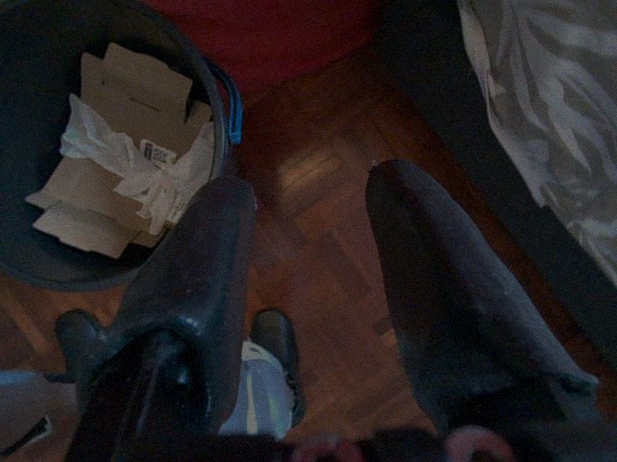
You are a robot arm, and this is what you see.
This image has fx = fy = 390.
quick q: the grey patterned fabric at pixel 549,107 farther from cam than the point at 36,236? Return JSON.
{"result": false}
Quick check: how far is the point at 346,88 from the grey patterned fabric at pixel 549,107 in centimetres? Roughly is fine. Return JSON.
{"result_cm": 35}
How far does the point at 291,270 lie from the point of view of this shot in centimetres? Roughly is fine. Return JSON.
{"result_cm": 66}
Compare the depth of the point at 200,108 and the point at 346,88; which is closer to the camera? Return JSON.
{"result": "point at 200,108"}
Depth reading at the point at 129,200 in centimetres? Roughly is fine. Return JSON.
{"result_cm": 52}
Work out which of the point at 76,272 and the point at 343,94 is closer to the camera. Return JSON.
{"result": "point at 76,272"}
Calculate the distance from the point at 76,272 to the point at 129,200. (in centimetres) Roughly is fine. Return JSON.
{"result_cm": 13}
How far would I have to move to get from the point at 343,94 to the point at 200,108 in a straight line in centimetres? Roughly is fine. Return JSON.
{"result_cm": 26}
